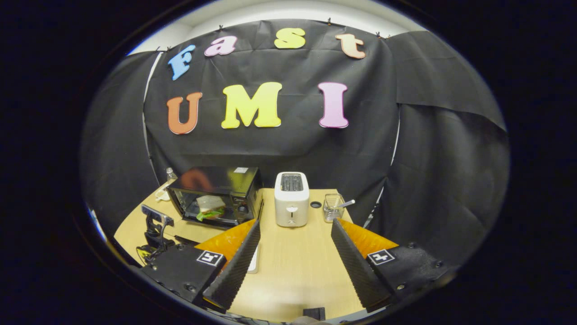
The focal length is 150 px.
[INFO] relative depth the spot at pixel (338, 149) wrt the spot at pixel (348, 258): 71.4 cm
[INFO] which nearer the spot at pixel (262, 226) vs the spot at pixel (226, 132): the spot at pixel (262, 226)
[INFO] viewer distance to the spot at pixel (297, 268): 31.4 cm
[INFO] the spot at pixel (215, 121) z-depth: 74.0 cm
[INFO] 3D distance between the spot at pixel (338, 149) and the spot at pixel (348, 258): 77.3 cm
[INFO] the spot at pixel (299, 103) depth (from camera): 72.0 cm
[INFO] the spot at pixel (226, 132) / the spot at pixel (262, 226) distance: 61.2 cm
